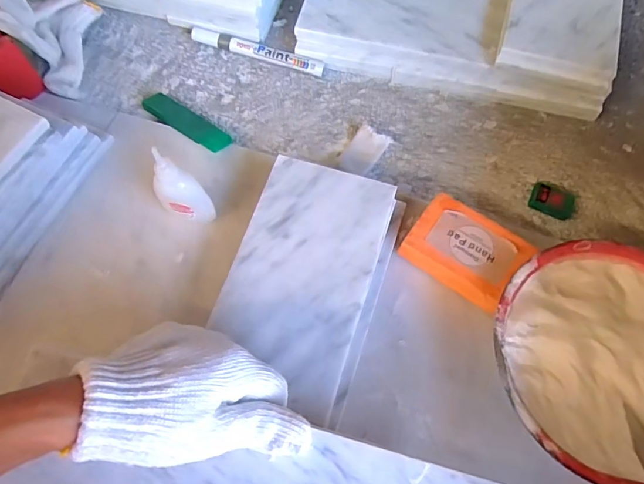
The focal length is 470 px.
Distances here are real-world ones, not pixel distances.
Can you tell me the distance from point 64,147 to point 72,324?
154mm

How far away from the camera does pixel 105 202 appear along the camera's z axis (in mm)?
413

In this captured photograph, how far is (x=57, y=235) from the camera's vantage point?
401 mm

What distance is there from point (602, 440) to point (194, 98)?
1.485 ft

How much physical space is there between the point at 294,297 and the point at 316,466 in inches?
4.57

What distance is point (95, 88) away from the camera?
48.1cm

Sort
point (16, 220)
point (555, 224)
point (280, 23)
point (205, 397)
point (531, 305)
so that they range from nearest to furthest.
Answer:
point (205, 397) → point (531, 305) → point (16, 220) → point (555, 224) → point (280, 23)

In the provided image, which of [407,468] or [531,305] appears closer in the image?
[407,468]

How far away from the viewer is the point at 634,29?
52.5cm

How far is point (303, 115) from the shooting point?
0.473 m

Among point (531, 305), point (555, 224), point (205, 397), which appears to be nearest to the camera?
point (205, 397)

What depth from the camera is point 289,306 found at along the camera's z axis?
344 millimetres

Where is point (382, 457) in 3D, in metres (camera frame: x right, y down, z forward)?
(0.036, 0.127, 0.277)

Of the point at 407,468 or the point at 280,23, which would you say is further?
the point at 280,23

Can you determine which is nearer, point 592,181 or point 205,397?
point 205,397

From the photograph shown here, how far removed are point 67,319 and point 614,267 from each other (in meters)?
0.424

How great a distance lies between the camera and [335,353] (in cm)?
33.2

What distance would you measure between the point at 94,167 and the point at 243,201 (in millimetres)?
139

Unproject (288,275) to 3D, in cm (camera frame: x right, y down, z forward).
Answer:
(-2.5, 2.5, 35.3)

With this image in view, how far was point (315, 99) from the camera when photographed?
48.2 centimetres

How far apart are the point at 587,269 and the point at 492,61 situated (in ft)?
0.715

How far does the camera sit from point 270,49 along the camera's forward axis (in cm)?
48.5

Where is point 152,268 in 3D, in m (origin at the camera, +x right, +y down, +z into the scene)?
(-0.142, 0.022, 0.393)
